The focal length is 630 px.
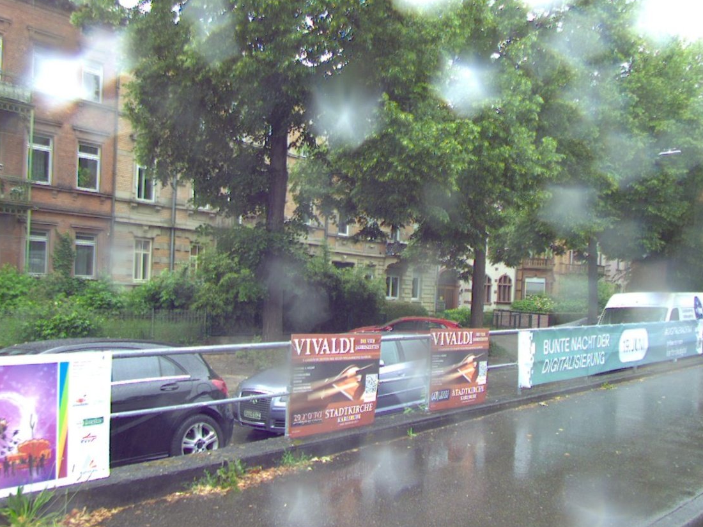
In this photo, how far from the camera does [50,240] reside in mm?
24527

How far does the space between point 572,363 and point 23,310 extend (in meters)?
14.6

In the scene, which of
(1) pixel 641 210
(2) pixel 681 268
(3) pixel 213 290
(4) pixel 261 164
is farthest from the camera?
(2) pixel 681 268

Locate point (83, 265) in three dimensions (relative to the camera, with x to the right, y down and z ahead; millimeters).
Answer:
(-11639, 51, 26406)

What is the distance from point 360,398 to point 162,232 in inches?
859

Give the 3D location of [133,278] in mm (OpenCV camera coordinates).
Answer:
(-9767, 643, 27420)

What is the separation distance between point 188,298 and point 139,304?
3075 mm

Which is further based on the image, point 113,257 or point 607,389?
point 113,257

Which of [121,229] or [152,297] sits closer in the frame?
[152,297]

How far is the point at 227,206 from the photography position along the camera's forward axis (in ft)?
53.5

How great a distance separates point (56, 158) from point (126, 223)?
394 centimetres

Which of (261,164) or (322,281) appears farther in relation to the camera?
(322,281)

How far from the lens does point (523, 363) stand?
816 cm

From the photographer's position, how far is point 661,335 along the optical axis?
12.0 meters

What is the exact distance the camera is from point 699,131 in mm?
29623

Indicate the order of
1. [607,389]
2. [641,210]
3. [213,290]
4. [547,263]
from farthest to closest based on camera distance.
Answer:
[547,263]
[641,210]
[213,290]
[607,389]

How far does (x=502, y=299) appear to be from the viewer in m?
52.5

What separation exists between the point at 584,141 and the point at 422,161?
12030mm

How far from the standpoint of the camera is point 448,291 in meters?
47.1

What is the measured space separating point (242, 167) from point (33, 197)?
40.3 ft

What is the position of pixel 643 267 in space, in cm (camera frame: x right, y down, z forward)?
(1760, 28, 4116)

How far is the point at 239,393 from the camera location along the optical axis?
8783 millimetres

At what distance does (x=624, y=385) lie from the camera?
31.9 ft
